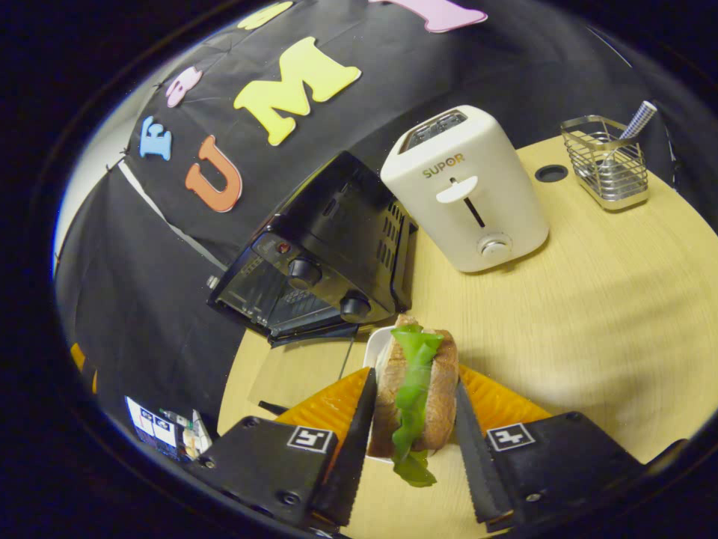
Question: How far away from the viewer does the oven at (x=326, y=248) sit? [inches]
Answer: About 8.5 inches from the camera.

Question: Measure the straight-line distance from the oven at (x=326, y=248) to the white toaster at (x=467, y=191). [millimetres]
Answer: 132 millimetres or so.

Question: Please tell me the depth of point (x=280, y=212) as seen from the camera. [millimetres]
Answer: Roughly 198 millimetres.

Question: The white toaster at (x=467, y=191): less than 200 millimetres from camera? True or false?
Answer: true

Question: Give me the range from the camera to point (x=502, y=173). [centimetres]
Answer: Somewhere near 14.4 centimetres.

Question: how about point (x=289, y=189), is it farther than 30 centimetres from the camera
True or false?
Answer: true

